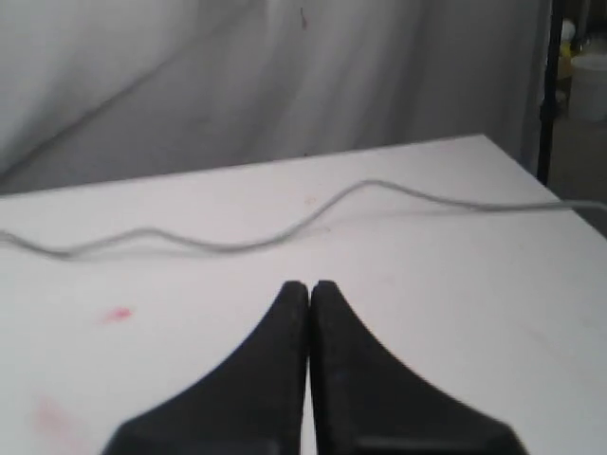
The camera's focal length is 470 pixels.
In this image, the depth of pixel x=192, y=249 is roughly 0.520 meters.
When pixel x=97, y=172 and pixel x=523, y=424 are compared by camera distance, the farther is pixel x=97, y=172.
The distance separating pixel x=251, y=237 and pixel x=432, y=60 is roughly 0.624 meters.
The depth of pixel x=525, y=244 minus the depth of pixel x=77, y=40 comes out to -0.364 meters.
